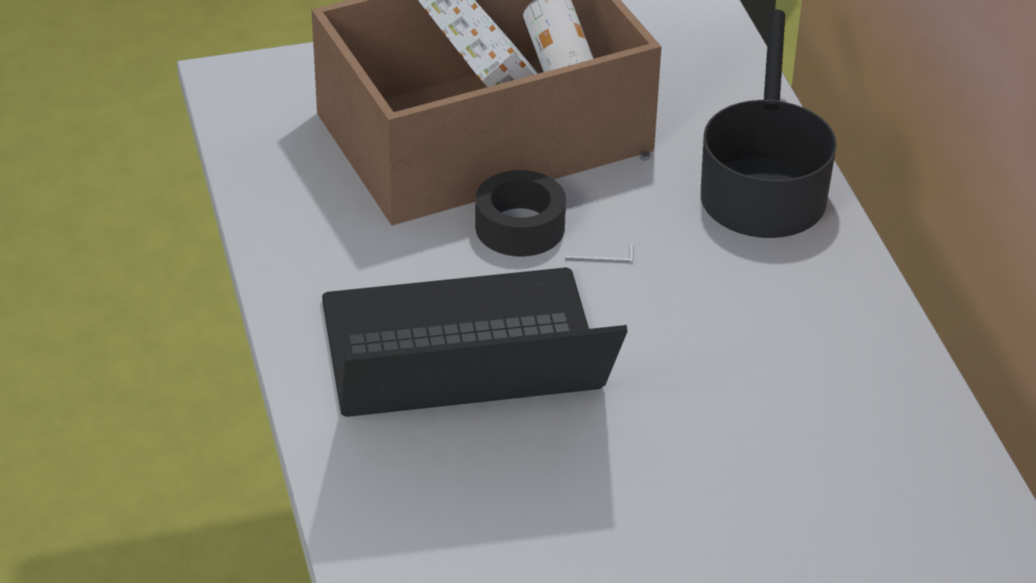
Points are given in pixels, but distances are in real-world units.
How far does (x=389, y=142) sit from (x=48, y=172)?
159.8 centimetres

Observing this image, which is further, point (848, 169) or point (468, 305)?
point (848, 169)

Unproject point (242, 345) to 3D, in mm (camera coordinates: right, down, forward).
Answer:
(-472, 92, 3940)

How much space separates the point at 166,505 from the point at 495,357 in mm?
1252

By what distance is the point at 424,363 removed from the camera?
2543 mm

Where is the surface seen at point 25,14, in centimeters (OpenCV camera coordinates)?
(-99.8, -56.0, 466.3)

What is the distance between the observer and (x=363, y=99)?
9.531ft

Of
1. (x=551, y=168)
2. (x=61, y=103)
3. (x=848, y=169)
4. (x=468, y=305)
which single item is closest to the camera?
(x=468, y=305)

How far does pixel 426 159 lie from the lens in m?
2.898

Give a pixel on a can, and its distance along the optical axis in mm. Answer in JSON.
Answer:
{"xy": [556, 33], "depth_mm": 2975}

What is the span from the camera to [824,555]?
253.3 centimetres

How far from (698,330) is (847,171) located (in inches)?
25.95

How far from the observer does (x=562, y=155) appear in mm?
2998

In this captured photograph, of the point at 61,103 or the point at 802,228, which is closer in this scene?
the point at 802,228

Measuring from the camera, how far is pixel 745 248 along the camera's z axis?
2.920 meters

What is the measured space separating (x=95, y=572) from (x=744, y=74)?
126.4 cm

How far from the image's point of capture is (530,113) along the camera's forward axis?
2.928 metres

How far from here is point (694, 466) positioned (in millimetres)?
2631
